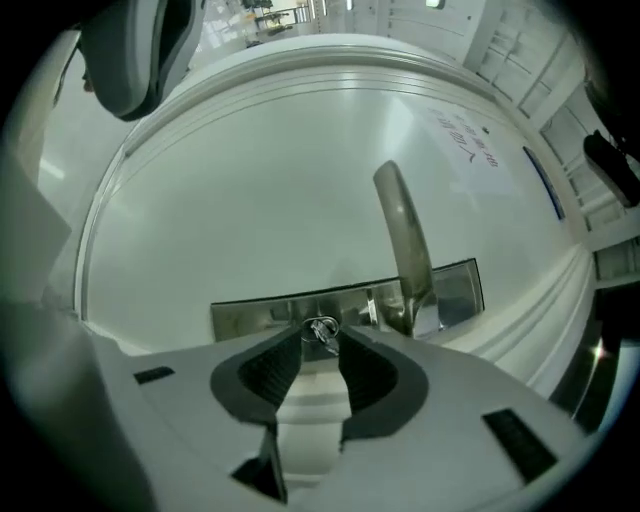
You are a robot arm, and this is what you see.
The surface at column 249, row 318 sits 14.0 cm from the camera.
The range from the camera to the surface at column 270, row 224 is 17.3 cm.
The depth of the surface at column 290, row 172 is 19.1 cm.
